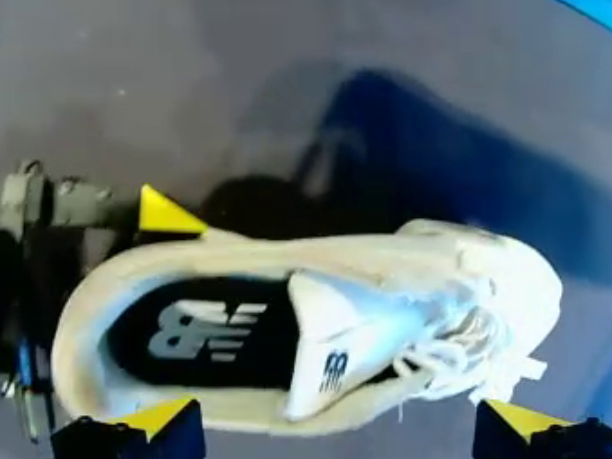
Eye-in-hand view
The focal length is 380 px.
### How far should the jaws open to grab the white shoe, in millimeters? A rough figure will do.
Approximately 74 millimeters.

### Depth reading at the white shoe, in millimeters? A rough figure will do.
187 millimeters from the camera.

